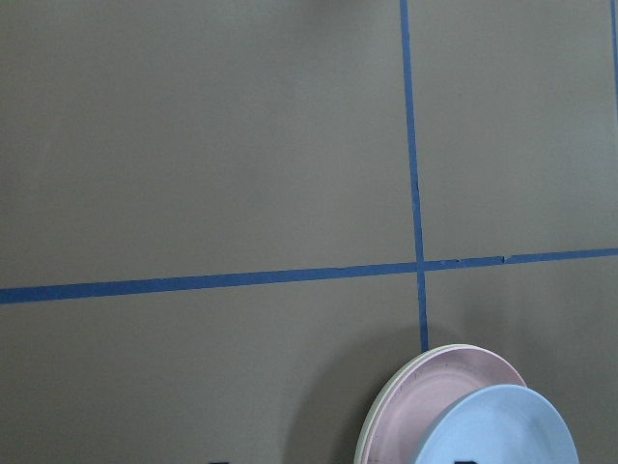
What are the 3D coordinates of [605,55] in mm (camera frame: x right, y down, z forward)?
(429, -259, 645)

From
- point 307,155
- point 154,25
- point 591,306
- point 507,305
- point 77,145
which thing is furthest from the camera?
point 591,306

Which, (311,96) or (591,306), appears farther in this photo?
(591,306)

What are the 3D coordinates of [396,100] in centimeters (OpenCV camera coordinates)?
(8.9, -13.7, 45.8)

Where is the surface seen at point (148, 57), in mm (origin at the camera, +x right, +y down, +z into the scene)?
(-124, -136, 345)

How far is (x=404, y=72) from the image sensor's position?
46.5cm

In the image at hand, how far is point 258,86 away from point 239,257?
14.8cm

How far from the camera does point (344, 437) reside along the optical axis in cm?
40.7

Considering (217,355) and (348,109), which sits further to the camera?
(348,109)

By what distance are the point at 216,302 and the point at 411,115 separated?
27.5cm

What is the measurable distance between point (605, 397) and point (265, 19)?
0.633 meters

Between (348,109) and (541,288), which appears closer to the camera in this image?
(348,109)

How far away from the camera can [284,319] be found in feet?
1.269

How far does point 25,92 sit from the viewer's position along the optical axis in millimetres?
306

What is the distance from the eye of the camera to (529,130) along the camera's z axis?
55.4cm

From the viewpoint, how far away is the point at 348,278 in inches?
16.50

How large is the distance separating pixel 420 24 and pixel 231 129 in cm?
25.2

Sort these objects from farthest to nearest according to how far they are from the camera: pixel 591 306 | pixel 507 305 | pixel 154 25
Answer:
pixel 591 306 > pixel 507 305 > pixel 154 25

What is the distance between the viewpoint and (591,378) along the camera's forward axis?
587 mm

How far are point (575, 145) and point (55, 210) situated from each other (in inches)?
24.14

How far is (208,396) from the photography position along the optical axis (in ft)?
1.158

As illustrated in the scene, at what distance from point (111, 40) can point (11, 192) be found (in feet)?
0.434

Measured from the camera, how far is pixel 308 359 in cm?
39.5
